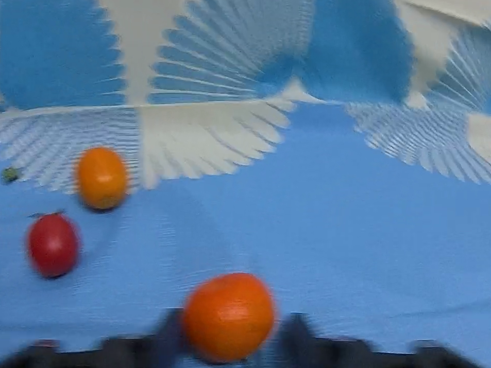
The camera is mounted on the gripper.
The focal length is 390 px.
Planning a pinch grasp on the orange fruit @ x=228, y=319: how wide is it? (in millimetres) A rough figure will do. Tell me briefly.
That'd be about 32 mm.
Estimate the distance from the camera to the orange fruit @ x=228, y=319. (in millimetres) A rough figure will do. Tell me briefly.
About 121 mm from the camera.
